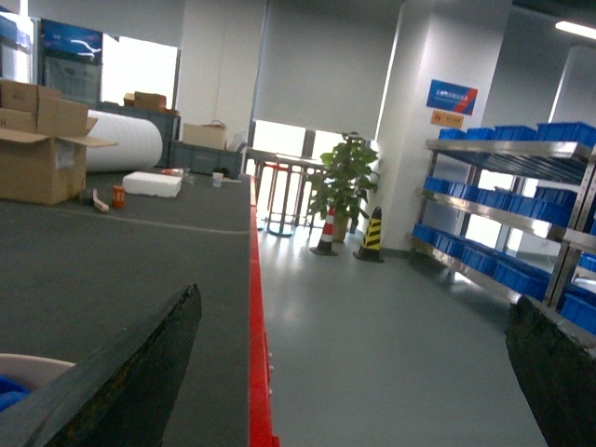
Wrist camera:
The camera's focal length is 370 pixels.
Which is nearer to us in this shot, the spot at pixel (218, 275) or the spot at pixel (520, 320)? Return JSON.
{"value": "spot at pixel (520, 320)"}
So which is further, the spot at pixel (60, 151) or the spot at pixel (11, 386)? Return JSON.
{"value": "spot at pixel (60, 151)"}
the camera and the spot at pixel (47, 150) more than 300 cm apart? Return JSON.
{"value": false}
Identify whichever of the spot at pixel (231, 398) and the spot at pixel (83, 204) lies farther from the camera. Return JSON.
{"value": "spot at pixel (83, 204)"}
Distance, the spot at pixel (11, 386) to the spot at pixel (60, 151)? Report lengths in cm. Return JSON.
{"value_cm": 131.6}
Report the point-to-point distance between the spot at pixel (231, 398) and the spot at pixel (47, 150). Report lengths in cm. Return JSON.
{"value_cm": 124.0}
